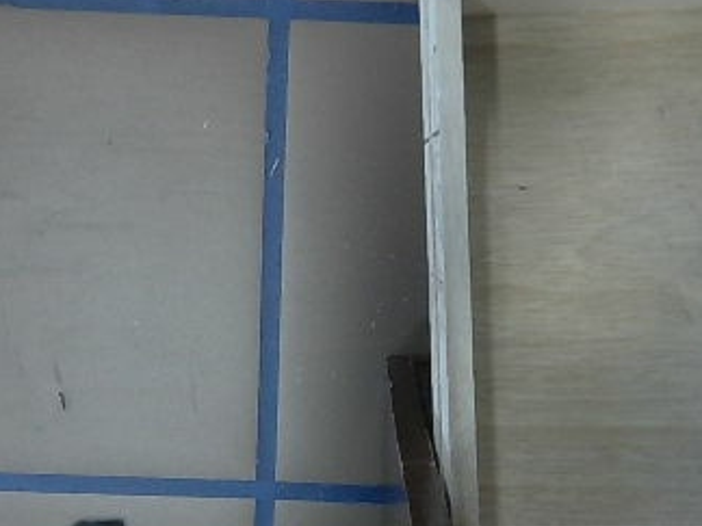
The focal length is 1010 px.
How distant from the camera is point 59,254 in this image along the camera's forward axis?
49.0 cm

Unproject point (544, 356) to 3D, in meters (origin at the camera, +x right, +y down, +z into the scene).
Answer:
(0.071, 0.034, 0.369)

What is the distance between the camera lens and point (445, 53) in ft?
1.053

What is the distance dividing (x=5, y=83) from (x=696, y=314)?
324 millimetres

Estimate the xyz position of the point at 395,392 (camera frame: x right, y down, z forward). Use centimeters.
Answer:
(1.9, 5.6, 43.7)

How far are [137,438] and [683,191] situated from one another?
29.0 cm

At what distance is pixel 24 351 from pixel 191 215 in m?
0.108

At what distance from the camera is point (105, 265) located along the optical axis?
49.1cm

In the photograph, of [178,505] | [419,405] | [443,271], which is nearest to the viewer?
[443,271]

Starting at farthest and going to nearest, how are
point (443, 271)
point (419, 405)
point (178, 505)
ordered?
point (178, 505)
point (419, 405)
point (443, 271)

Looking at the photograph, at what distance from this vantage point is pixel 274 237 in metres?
0.489

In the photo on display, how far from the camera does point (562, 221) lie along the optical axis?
36.8 centimetres

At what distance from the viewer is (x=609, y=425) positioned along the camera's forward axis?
1.214 ft

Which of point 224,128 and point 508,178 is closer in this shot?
point 508,178

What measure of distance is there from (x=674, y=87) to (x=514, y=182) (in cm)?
6.8

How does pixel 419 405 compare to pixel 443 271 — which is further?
pixel 419 405

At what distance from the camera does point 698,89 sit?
0.367 meters

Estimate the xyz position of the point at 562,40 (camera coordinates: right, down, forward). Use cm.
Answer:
(7.6, -8.0, 36.6)

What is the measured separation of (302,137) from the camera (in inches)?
18.91

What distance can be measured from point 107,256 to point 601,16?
257mm

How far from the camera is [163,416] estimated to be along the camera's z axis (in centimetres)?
50.4

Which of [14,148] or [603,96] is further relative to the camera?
[14,148]

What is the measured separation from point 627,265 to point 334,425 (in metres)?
0.192
